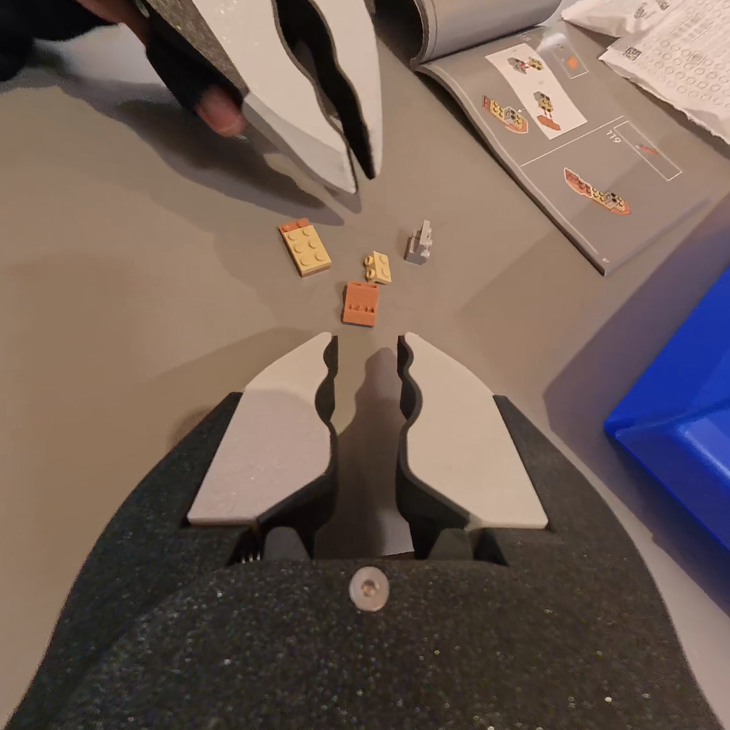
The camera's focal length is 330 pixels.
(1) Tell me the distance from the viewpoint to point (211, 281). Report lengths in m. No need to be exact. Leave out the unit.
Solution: 0.16
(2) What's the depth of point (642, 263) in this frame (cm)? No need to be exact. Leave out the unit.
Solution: 20
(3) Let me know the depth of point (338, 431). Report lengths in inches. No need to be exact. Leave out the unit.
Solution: 6
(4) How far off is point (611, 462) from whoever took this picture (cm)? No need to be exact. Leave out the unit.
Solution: 16
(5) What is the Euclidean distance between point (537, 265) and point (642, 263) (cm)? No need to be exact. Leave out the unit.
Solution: 7
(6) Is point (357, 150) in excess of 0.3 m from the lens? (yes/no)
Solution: no
